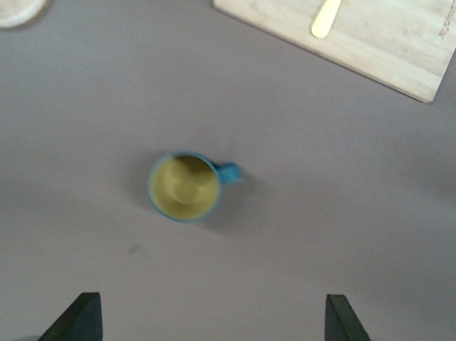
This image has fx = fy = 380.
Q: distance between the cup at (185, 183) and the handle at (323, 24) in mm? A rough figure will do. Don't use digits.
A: Two hundred eighty-three millimetres
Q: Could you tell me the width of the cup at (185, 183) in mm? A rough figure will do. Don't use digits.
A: Ninety-nine millimetres
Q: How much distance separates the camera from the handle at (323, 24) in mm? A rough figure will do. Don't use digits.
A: Five hundred two millimetres
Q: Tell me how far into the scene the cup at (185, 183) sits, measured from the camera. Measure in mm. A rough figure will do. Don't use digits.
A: Five hundred twenty-nine millimetres
